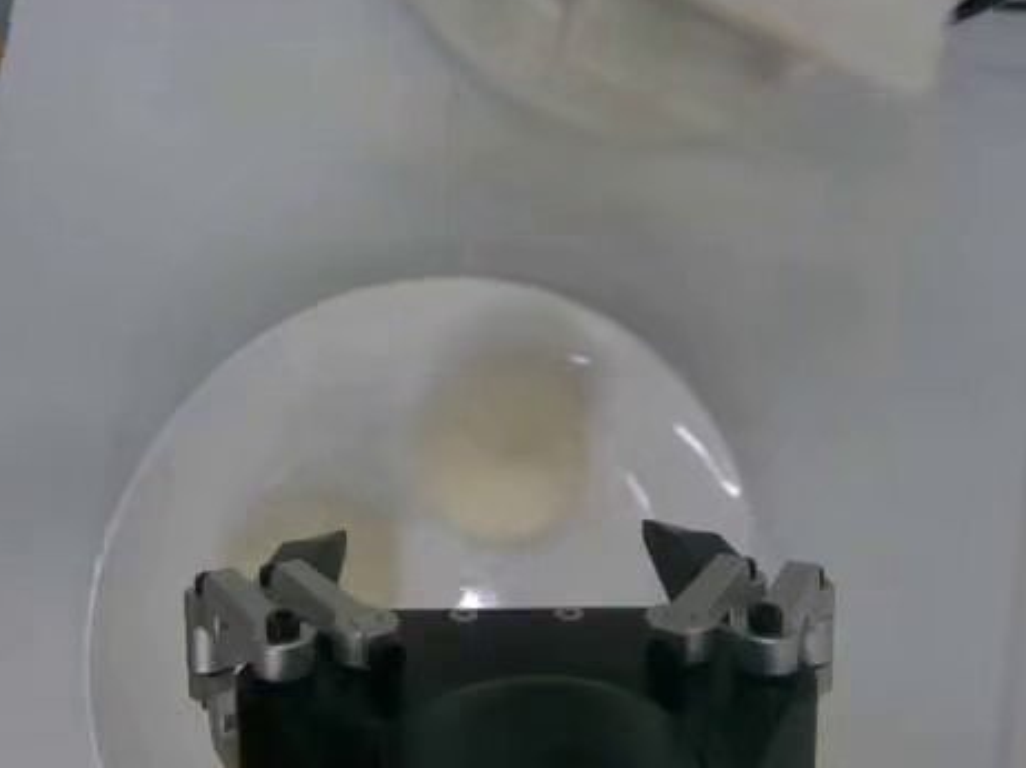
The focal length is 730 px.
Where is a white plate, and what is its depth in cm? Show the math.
Position in the image: (289, 451)
Edge pixels: (91, 599), (680, 381)
Apparent size = √((680 − 91)² + (599 − 381)²) = 628 px
Physical size ≈ 28.0 cm
Depth = focal length × physical size / apparent size = 730 × 28.0 / 628 = 32.5 cm
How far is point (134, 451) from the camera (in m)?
0.32
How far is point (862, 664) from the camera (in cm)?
41.5
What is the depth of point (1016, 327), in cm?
44.5
